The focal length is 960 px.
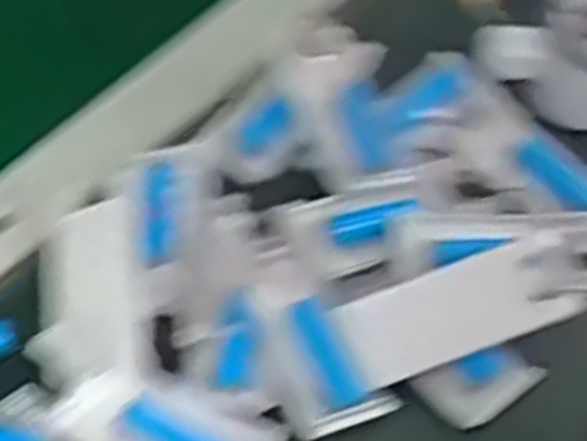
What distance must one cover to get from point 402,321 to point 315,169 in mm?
98

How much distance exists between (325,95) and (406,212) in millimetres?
83

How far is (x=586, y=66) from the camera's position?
47.4 cm

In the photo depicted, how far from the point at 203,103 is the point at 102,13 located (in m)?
0.507

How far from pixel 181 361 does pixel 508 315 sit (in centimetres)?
14.1

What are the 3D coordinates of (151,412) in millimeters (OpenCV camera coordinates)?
(-59, 79, 391)

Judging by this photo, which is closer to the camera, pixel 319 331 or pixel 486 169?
pixel 319 331

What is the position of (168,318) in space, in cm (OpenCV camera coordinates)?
(-5.4, 4.3, 41.8)

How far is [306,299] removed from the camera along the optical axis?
0.420m

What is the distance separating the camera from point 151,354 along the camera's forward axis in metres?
0.403

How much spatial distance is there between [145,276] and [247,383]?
6.7cm

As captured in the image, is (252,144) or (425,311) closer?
(425,311)

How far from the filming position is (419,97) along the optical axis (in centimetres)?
49.0

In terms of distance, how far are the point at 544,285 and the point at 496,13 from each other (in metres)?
0.155

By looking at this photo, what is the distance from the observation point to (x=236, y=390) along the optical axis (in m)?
0.402

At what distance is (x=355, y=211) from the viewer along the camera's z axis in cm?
43.2

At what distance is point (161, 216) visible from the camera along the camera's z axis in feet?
1.447

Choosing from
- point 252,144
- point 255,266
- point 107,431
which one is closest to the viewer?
point 107,431

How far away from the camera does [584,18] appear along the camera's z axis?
1.591 feet

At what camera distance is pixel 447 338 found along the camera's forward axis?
1.344 feet

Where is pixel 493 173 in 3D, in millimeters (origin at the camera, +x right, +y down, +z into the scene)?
(99, -23, 480)

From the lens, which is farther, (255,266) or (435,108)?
(435,108)

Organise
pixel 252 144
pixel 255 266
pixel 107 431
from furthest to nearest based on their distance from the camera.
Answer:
pixel 252 144 → pixel 255 266 → pixel 107 431
